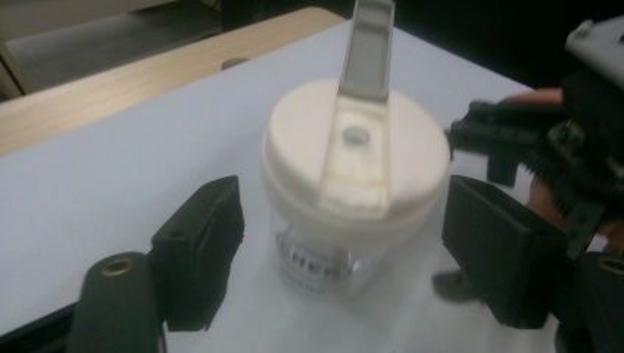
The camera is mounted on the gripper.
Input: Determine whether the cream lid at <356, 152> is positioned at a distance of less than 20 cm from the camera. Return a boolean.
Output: true
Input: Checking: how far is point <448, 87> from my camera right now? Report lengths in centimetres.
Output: about 40 cm
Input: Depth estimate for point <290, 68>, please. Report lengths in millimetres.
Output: about 379 mm
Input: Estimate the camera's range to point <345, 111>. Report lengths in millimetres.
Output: about 142 mm
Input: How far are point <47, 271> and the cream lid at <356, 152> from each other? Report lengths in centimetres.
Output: about 20 cm
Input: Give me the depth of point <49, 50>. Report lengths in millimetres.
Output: about 1443 mm
